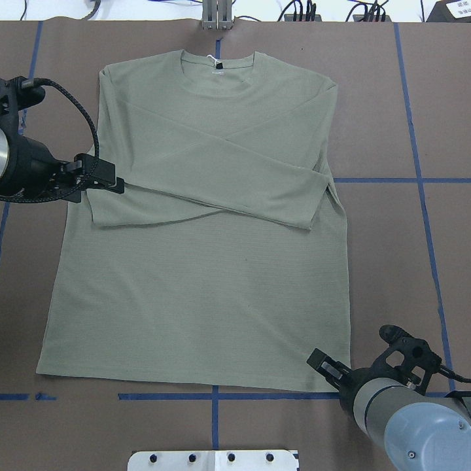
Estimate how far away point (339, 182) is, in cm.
89.7
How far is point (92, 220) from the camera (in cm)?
86.2
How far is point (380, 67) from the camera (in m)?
1.000
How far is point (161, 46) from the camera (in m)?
1.022
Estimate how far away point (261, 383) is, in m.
0.760
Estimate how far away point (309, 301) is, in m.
0.813
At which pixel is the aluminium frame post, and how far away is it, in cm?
(216, 14), 98.9 cm
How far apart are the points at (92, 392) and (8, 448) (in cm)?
15.1
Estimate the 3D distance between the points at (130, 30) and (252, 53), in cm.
28.1
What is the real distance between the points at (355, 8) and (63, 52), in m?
0.740
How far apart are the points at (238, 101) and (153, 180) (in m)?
0.254
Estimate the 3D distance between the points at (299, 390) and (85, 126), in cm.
66.0
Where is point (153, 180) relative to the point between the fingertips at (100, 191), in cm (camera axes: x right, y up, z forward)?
4.0, 4.4, 22.6
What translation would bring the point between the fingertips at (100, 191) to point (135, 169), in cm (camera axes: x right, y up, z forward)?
0.3, 6.5, 23.0
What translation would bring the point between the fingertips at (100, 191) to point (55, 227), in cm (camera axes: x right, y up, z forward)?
-13.8, -4.9, 19.4
